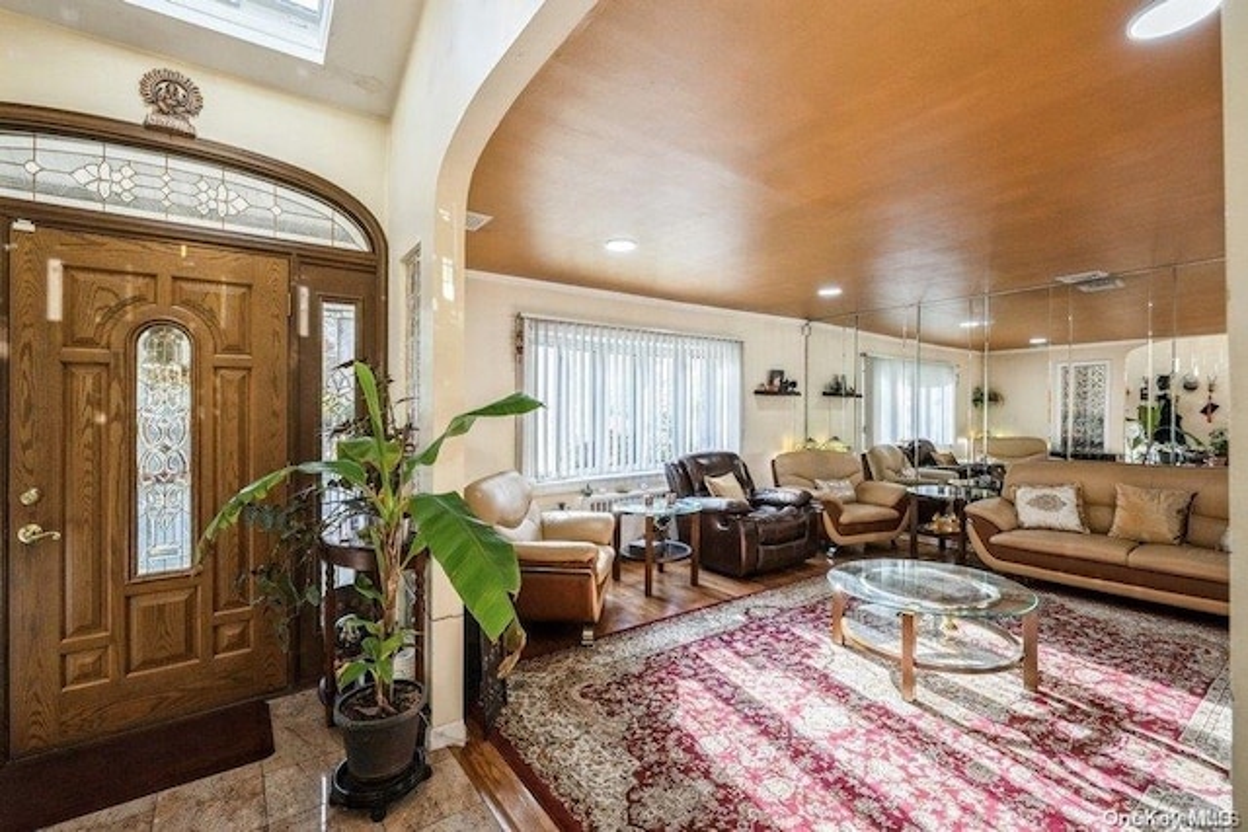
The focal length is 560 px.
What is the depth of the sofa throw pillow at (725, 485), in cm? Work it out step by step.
Edge pixels: (703, 483), (743, 489)
Real span ≈ 36.0 cm
Apparent span = √((743 - 703)² + (489 - 483)²) = 40 px
Distance = focal length · real span / apparent span = 560 · 36.0 / 40 = 504.0 cm
